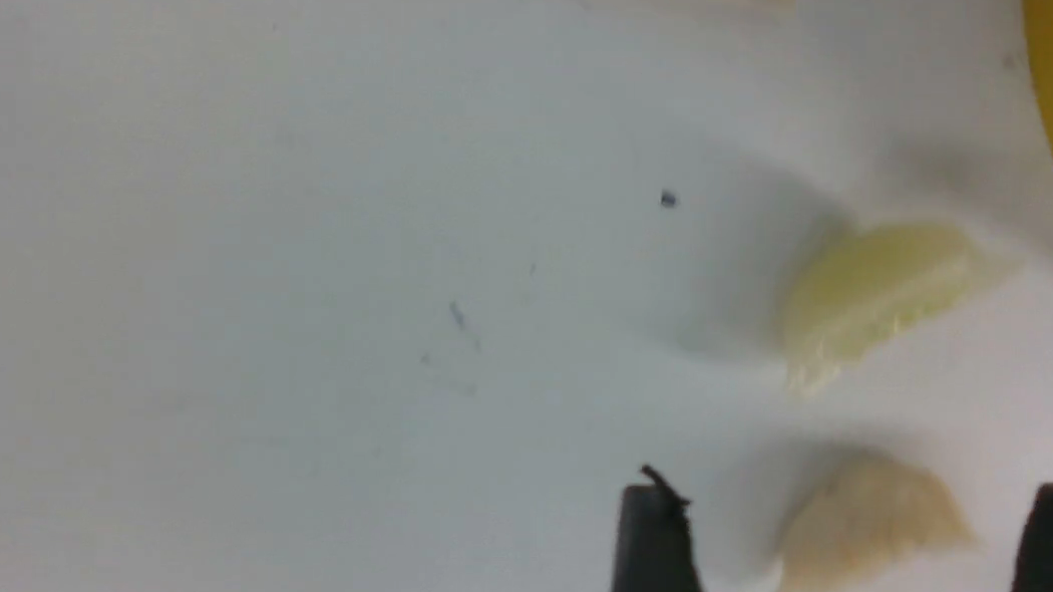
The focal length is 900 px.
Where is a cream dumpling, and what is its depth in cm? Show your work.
Position in the image: (863, 523)
Edge pixels: (777, 551), (948, 487)
Size in pixels = sqrt((948 - 777)^2 + (551 - 487)^2) = 183 px
Real size: about 5.0 cm
Distance from the camera = focal length * real size / size in pixels = 900 * 5.0 / 183 = 24.6 cm
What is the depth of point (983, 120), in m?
0.238
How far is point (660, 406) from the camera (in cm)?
23.6
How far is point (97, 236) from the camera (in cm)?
21.7
